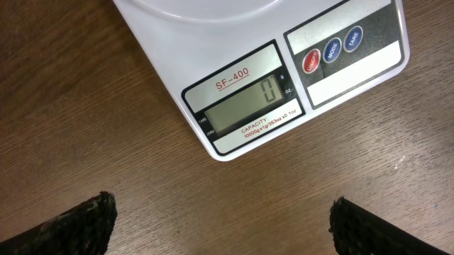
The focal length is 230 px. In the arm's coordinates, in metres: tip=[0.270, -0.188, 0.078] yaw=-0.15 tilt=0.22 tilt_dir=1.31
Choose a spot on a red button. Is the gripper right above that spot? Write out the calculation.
Red button: pixel (311, 61)
Going straight down, the gripper lands at: (223, 150)
Error right in the image ≈ 0.056 m
Error up in the image ≈ 0.062 m
Image right, in the arm's axes = (cos(yaw), sin(yaw)) = (cos(-0.15), sin(-0.15)) = (0.989, -0.149)
Image up, in the arm's axes = (-sin(yaw), cos(yaw)) = (0.149, 0.989)
Move = error right × image right + error up × image up = 0.056 × (0.989, -0.149) + 0.062 × (0.149, 0.989) = (0.065, 0.053) m
Target = tip + move = (0.270, -0.188) + (0.065, 0.053) = (0.335, -0.135) m
Distance to move = √(0.065² + 0.053²) = 0.084 m
Lined up (within 0.02 m)? 0.084 ≥ 0.02, so no
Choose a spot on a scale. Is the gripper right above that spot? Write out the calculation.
Scale: pixel (262, 61)
Going straight down, the gripper lands at: (223, 150)
Error right in the image ≈ 0.024 m
Error up in the image ≈ 0.061 m
Image right, in the arm's axes = (cos(yaw), sin(yaw)) = (cos(-0.15), sin(-0.15)) = (0.989, -0.149)
Image up, in the arm's axes = (-sin(yaw), cos(yaw)) = (0.149, 0.989)
Move = error right × image right + error up × image up = 0.024 × (0.989, -0.149) + 0.061 × (0.149, 0.989) = (0.033, 0.057) m
Target = tip + move = (0.270, -0.188) + (0.033, 0.057) = (0.303, -0.131) m
Distance to move = √(0.033² + 0.057²) = 0.066 m
Lined up (within 0.02 m)? 0.066 ≥ 0.02, so no
